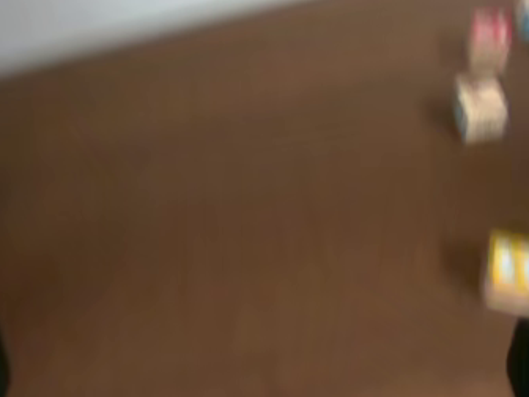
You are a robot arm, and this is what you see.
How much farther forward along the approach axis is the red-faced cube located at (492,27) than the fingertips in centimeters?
38.6
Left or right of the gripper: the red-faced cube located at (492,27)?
right
